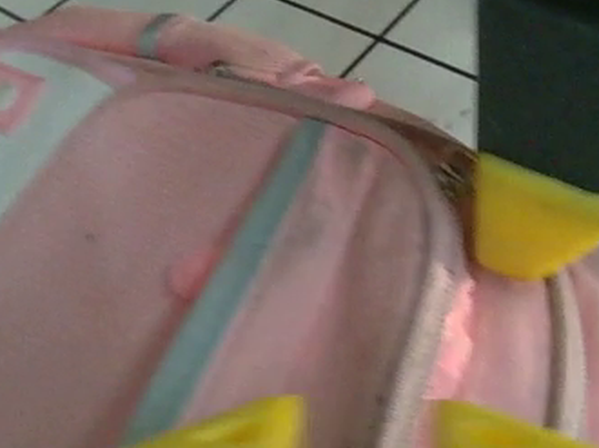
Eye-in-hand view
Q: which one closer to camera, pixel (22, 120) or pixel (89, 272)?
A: pixel (89, 272)
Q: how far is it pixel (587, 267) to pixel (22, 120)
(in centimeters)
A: 19.5
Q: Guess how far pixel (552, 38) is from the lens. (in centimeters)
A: 13.5
